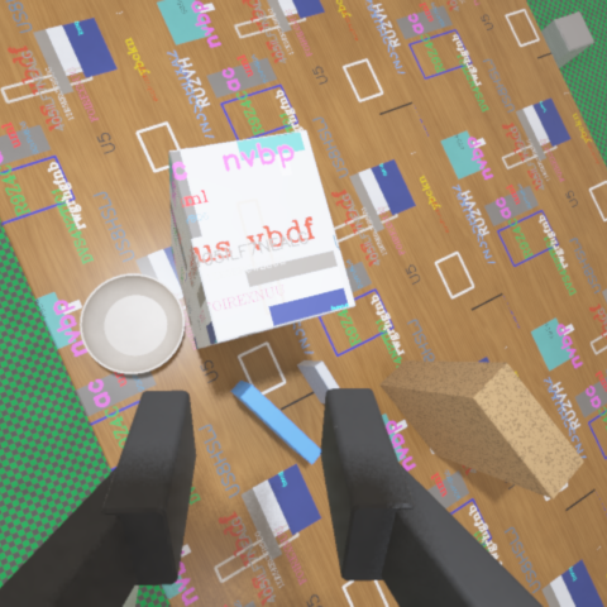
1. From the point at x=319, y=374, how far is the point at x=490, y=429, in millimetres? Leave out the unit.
154
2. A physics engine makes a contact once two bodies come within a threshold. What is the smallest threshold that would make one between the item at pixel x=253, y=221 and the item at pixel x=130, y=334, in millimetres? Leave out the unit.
5
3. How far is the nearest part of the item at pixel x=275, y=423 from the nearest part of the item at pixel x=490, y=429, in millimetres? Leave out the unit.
112
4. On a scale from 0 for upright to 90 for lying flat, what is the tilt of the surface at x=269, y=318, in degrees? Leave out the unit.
90
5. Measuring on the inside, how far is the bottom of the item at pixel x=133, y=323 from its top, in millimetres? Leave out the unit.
30
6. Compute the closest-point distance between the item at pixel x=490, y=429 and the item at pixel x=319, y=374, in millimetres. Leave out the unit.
66
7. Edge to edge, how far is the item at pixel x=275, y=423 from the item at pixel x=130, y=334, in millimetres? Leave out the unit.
74
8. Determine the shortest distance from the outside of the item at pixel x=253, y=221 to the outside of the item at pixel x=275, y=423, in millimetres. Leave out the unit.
46
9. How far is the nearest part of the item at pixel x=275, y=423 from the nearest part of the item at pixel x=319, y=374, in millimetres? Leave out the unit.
43
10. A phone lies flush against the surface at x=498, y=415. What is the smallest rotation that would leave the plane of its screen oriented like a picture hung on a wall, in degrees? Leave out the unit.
89
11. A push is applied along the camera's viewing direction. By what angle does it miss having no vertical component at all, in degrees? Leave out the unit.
71
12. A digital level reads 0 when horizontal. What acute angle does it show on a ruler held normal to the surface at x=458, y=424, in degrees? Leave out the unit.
0
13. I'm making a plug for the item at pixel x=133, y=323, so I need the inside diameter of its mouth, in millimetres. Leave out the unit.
96
